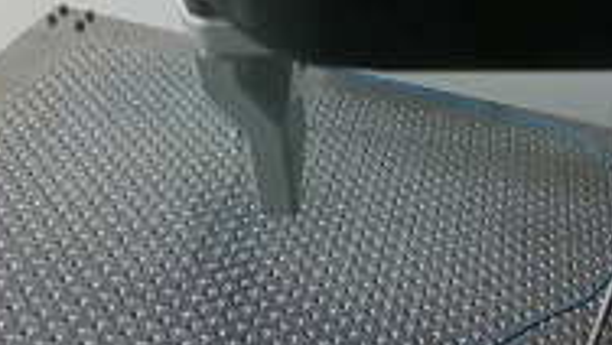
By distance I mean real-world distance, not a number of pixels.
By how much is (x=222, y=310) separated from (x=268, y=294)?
0.04 metres

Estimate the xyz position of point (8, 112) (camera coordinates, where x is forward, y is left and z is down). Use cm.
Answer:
(92.7, 26.8, -5.5)

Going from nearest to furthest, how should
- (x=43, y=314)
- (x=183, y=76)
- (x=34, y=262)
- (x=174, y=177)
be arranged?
(x=43, y=314) → (x=34, y=262) → (x=174, y=177) → (x=183, y=76)

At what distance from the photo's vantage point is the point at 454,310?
760 mm

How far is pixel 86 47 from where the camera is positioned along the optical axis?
105.9cm

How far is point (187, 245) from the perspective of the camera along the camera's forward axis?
78.8cm

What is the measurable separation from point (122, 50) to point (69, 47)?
52mm

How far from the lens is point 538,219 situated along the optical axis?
0.89 m

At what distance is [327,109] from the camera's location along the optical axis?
101.3 cm

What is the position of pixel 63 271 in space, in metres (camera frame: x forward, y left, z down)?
(0.745, 0.176, 0.072)

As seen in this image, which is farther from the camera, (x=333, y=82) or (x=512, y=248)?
(x=333, y=82)

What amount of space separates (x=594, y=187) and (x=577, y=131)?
0.11 meters

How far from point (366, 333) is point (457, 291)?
0.10 meters

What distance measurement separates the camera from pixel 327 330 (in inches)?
28.45

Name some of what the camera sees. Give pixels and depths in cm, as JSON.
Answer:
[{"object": "slim post", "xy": [603, 307], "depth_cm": 71.2}]

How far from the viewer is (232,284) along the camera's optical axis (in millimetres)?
756

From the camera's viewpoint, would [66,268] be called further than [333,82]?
No

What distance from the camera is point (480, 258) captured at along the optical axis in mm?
824
